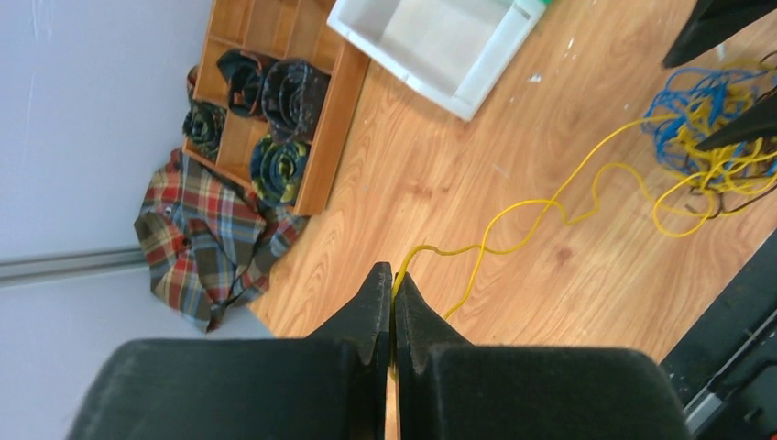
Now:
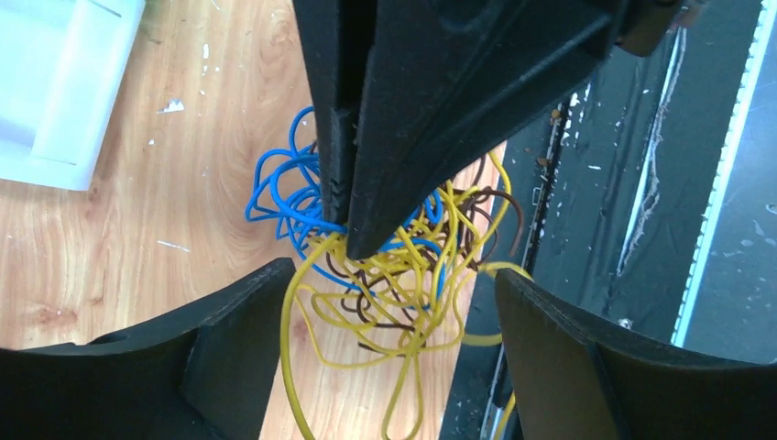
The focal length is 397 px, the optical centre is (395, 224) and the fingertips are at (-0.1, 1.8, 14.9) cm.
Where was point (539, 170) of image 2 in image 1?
out of view
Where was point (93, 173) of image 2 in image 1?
[475, 112]
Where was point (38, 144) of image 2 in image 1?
[459, 90]
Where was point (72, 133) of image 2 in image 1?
[477, 86]
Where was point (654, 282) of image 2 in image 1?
out of view
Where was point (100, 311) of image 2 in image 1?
[444, 197]
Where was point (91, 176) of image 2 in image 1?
[474, 113]
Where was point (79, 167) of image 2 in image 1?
[472, 107]
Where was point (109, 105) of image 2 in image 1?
[499, 72]
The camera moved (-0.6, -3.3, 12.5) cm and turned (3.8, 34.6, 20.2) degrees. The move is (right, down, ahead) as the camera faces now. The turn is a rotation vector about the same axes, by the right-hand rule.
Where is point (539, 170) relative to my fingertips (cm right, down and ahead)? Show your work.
Same point in image 1: out of view, so can't triangulate
Estimated depth ≈ 28.6 cm
Right of the camera = (x - centre x) · depth / focal length = (539 - 395) · 28.6 / 397 = 10.4 cm
Down from the camera = (y - centre y) · depth / focal length = (170 - 224) · 28.6 / 397 = -3.9 cm
Offset = (right, down, depth) - fingertips = (10.4, -3.9, 28.6) - (-0.1, 1.8, 14.9) = (10.5, -5.7, 13.7) cm
Is that point where the fingertips would close? no
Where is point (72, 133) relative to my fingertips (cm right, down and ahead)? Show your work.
Same point in image 1: (477, 86)
Lens distortion: small
Corrected for the turn = (477, 86) rotated by (-3.8, -34.6, -20.2) degrees = (178, 127)
Disparity in x = 178 - 72 = 106 px
Pixels from centre = 178 - 395 = -217 px
Depth = (focal length · move right - pixels from centre · move ahead) / disparity = (397 · (-0.6) - (-217) · 12.5) / 106 = (-238.2 - (-2712.5)) / 106 = 2474.3 / 106 = 23.3 cm
Right of the camera ≈ -19.2 cm
Down from the camera ≈ -5.4 cm
Offset = (right, down, depth) - fingertips = (-19.2, -5.4, 23.3) - (-0.1, 1.8, 14.9) = (-19.1, -7.2, 8.4) cm
Is that point where the fingertips would close? no
